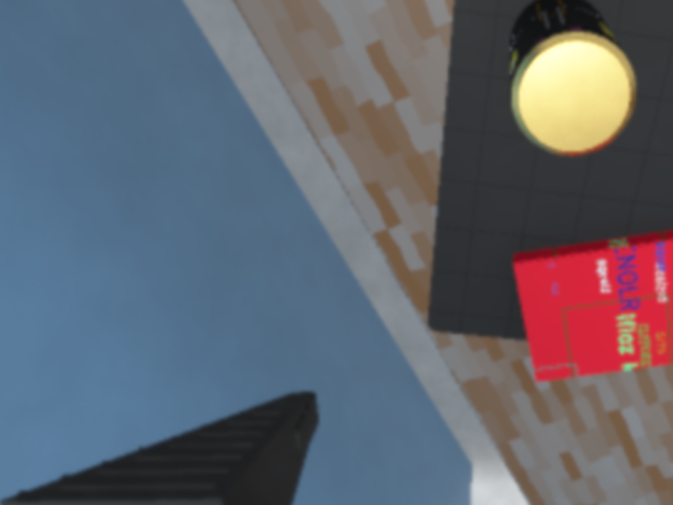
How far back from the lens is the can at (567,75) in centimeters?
33.8 cm
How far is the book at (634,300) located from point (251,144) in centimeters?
76.6 cm
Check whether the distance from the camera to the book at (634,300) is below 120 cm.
yes
